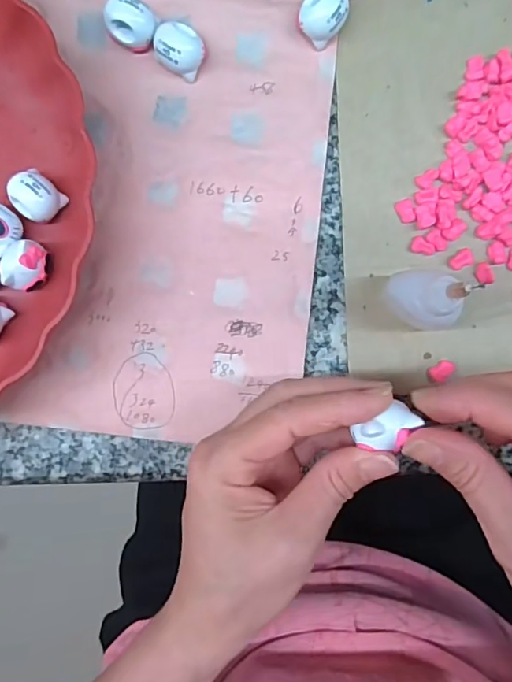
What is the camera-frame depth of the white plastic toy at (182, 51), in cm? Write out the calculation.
Opposite edges: (154, 32), (202, 62)
Actual size across the line of sight ~ 3.0 cm
Size in pixels = sqrt((202 - 154)**2 + (62 - 32)**2) = 57 px
Focal length ~ 530 px
Distance = focal length * actual size / size in pixels = 530 * 3.0 / 57 = 27.9 cm
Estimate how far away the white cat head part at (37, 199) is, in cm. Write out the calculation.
Opposite edges: (11, 177), (55, 216)
Actual size across the line of sight ~ 3.1 cm
Size in pixels = sqrt((55 - 11)**2 + (216 - 177)**2) = 59 px
Distance = focal length * actual size / size in pixels = 530 * 3.1 / 59 = 27.8 cm
